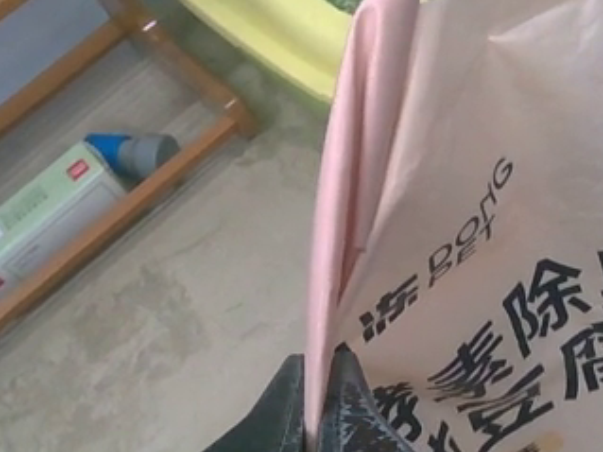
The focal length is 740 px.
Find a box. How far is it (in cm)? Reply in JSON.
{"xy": [0, 252], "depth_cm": 44.2}
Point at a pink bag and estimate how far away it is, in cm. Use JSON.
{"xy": [554, 271], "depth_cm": 17.7}
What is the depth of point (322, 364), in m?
0.128
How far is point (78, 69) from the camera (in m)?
0.575
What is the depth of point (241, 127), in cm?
48.8
